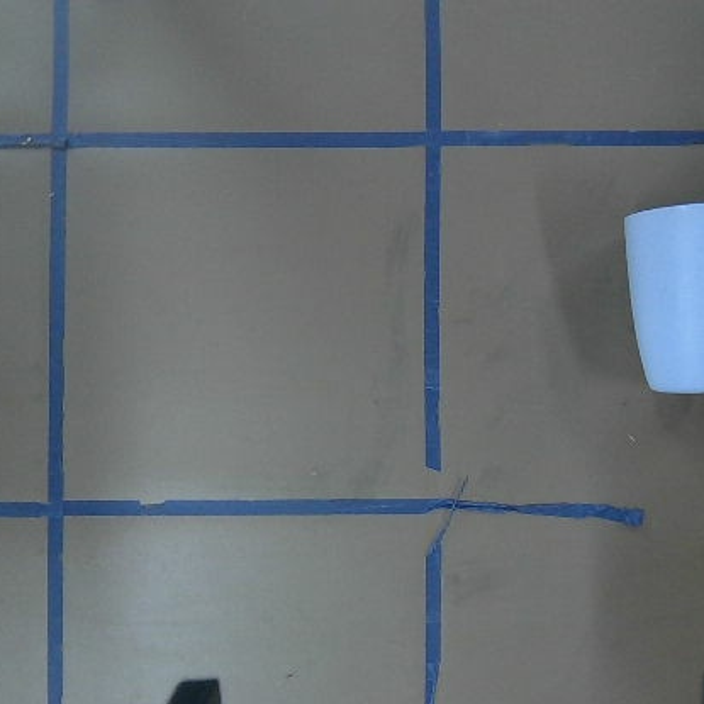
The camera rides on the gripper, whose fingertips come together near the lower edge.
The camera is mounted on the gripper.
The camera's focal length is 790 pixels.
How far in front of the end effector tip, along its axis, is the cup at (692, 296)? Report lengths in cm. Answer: Close to 30.3 cm.
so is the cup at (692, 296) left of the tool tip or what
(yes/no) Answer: No.
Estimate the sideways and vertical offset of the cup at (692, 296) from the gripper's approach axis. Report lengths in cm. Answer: Move 15.4 cm to the right and 9.2 cm up.
